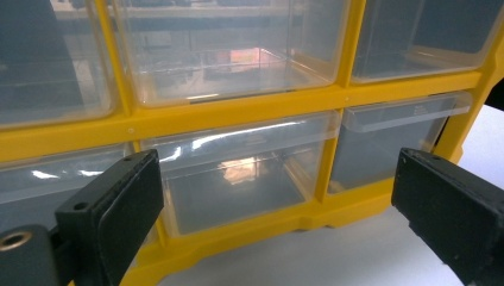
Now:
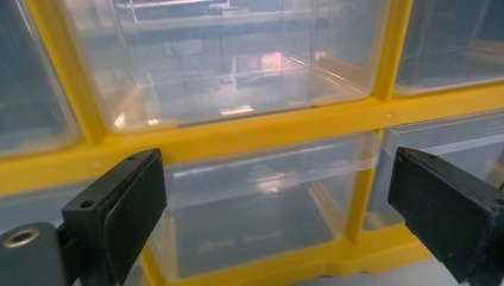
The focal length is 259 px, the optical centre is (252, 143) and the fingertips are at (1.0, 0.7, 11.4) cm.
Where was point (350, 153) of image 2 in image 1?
[319, 126]
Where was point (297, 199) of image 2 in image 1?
[274, 171]
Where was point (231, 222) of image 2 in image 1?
[222, 186]
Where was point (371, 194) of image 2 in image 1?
[333, 163]
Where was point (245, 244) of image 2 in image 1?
[233, 205]
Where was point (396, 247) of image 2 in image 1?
[353, 204]
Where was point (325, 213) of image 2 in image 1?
[298, 179]
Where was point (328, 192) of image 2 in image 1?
[300, 165]
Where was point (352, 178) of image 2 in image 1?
[320, 146]
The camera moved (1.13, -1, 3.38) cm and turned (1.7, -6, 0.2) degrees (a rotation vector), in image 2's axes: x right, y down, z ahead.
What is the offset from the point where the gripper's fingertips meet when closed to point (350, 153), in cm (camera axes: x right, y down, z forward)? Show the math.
Same point in image 1: (319, 126)
Lens distortion: small
With the camera's turn undone = (319, 126) rotated by (-1.7, 6, -0.2) degrees = (349, 133)
Shift in y = 133 - 153 = -20 px
Pixels from centre = 133 - 143 = -10 px
Depth = (focal length · move down - pixels from centre · move ahead) / shift = (259 · (-1) - (-10) · 3.38) / (-20) = (-259 - (-33.8)) / (-20) = -225.2 / (-20) = 11.3 cm
Right of the camera = (x - centre x) · depth / focal length = (350 - 252) · 11.3 / 259 = 4.3 cm
Down from the camera = (y - centre y) · depth / focal length = (153 - 143) · 11.3 / 259 = 0.4 cm
From the fingertips = (right, down, depth) - fingertips = (4.3, 0.4, 11.3) - (1.0, 0.7, 11.4) = (3.3, -0.3, -0.1) cm
Between the fingers? maybe
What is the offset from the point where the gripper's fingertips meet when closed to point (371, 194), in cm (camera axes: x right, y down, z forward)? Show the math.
Same point in image 1: (333, 163)
Lens distortion: small
With the camera's turn undone = (333, 163) rotated by (-1.7, 6, -0.2) degrees = (364, 171)
Shift in y = 171 - 194 = -23 px
Pixels from centre = 171 - 143 = 28 px
Depth = (focal length · move down - pixels from centre · move ahead) / shift = (259 · (-1) - 28 · 3.38) / (-23) = (-259 - 94.64) / (-23) = -353.64 / (-23) = 15.4 cm
Right of the camera = (x - centre x) · depth / focal length = (371 - 252) · 15.4 / 259 = 7.1 cm
Down from the camera = (y - centre y) · depth / focal length = (194 - 143) · 15.4 / 259 = 3.0 cm
From the fingertips = (right, down, depth) - fingertips = (7.1, 3.0, 15.4) - (1.0, 0.7, 11.4) = (6.1, 2.3, 4.0) cm
Between the fingers? no
